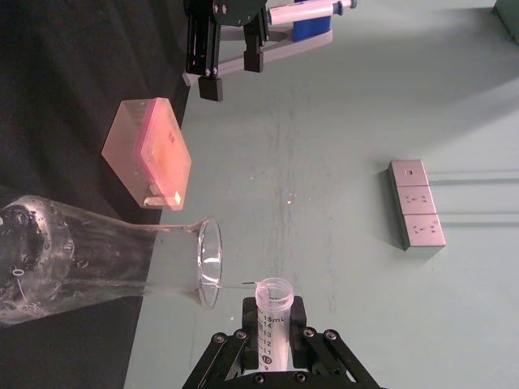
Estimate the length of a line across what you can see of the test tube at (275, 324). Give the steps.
Physical span ≈ 1.4 cm
Edge pixels: (258, 324), (289, 324)
Span in the image = 289 - 258 = 31 px
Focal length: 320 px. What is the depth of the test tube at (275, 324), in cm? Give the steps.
Depth = focal length * physical span / span in the image = 320 * 1.4 / 31 = 14.5 cm
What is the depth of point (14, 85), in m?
0.220
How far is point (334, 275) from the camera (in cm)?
76.8
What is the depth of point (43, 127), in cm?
24.8
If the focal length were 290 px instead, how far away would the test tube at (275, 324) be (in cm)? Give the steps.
Depth = focal length * physical span / span in the image = 290 * 1.4 / 31 = 13.1 cm
